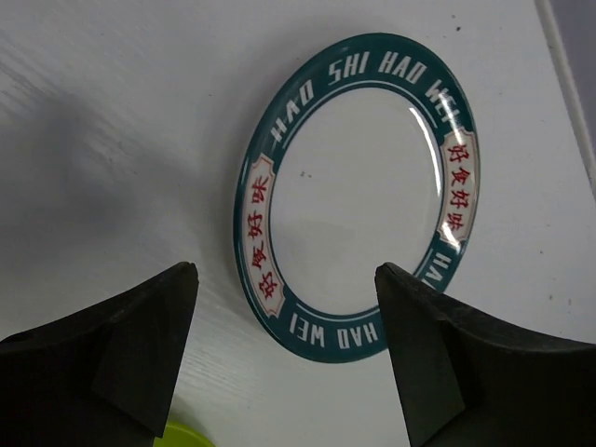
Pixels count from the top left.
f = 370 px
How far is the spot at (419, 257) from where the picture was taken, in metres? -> The camera is 0.272 metres from the spot at (419, 257).
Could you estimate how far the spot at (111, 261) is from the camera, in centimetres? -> Roughly 16.1 centimetres.
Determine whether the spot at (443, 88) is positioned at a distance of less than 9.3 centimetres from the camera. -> no
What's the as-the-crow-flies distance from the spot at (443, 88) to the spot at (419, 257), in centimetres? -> I'd say 11.8 centimetres.
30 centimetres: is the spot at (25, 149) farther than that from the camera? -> no
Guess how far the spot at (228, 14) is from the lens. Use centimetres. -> That's 16.5 centimetres.
